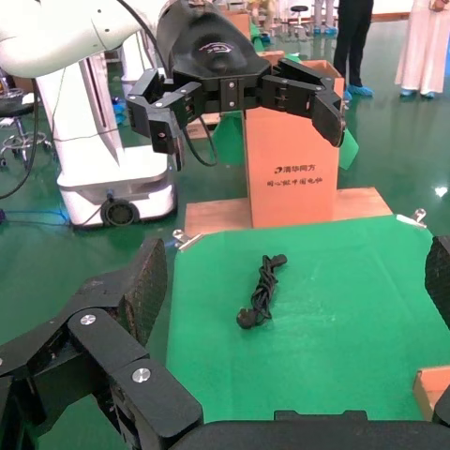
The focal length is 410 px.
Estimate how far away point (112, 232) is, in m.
2.350
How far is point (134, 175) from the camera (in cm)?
223.6
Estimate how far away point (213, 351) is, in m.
0.708
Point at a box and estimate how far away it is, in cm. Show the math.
Position in the image: (291, 155)
Edge pixels: (247, 168), (338, 164)
Size in pixels = sqrt((338 - 247)**2 + (168 - 164)**2) = 91 px
Actual size ~ 41.8 cm
Distance = focal length * actual size / size in pixels = 410 * 41.8 / 91 = 188.3 cm
